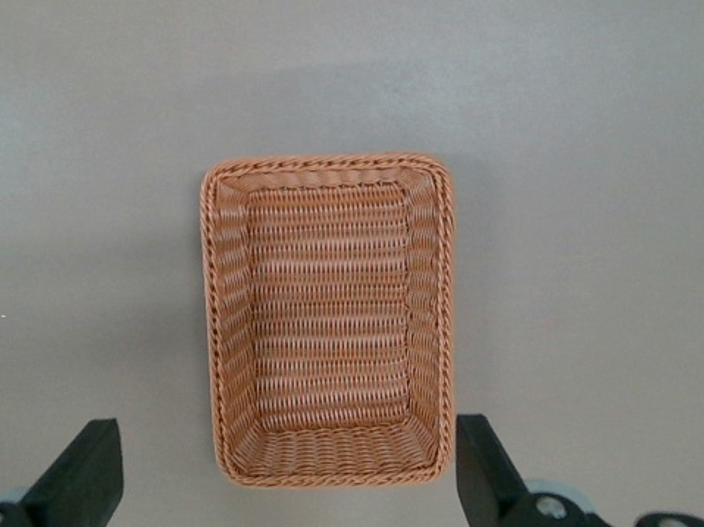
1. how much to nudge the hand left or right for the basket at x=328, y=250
Right: 0.7 inches
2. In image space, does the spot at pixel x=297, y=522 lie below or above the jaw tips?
Below
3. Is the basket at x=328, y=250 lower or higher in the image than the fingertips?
Higher
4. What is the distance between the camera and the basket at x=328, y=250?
24.0 inches
